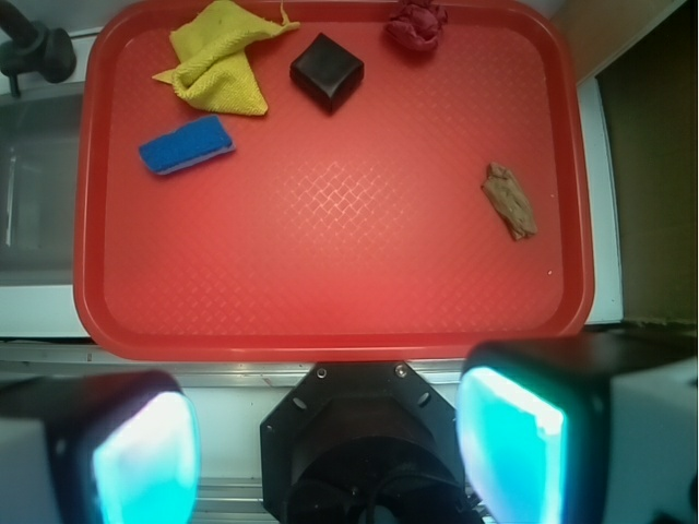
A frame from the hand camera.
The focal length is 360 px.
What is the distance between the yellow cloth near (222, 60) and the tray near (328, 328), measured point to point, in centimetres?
22 cm
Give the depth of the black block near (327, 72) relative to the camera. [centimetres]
27 cm
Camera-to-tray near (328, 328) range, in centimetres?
28 cm
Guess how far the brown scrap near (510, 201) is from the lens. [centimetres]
28 cm
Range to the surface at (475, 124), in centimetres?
29 cm
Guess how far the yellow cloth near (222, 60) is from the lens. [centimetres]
26 cm
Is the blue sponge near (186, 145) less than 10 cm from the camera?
no
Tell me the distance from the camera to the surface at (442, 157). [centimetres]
29 cm
